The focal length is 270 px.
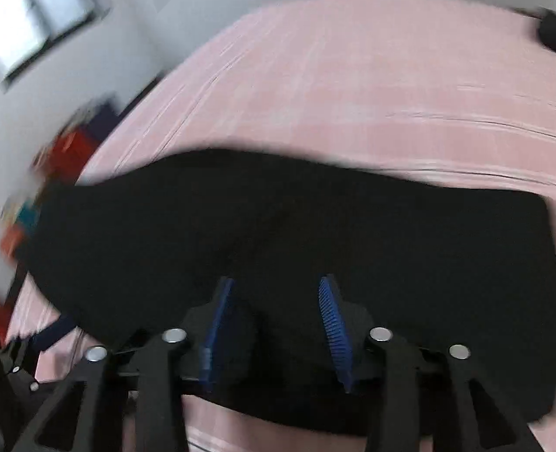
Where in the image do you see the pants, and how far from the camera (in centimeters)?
[406, 250], 17.9 centimeters

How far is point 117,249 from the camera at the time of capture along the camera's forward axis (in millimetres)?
247

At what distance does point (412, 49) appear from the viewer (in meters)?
0.359

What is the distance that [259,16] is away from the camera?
762 millimetres

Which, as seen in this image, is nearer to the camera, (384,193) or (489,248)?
(489,248)

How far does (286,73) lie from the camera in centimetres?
39.1

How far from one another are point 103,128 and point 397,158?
143.1 centimetres

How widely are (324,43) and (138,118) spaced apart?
0.400 m

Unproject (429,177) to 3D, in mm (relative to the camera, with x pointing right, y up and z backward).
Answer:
(136, 42, -213)

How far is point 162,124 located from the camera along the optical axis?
40.3cm

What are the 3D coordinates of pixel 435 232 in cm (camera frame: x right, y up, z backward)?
(11.9, -0.6, -18.0)

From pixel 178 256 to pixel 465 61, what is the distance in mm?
508

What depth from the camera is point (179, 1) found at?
4.380 ft

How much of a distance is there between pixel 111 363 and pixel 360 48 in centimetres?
52.8

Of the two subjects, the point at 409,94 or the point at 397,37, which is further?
the point at 397,37

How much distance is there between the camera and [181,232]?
0.774 feet

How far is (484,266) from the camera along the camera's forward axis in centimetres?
15.4

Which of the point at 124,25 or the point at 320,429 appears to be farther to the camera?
the point at 124,25
